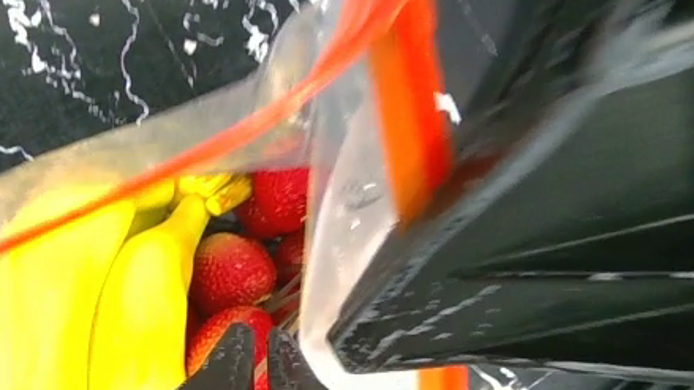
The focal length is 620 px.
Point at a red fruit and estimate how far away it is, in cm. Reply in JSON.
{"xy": [234, 269], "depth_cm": 25.0}
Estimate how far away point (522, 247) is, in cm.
10.4
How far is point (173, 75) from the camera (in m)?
0.318
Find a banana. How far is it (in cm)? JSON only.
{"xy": [136, 348], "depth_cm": 21.6}
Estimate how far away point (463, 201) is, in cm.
9.9
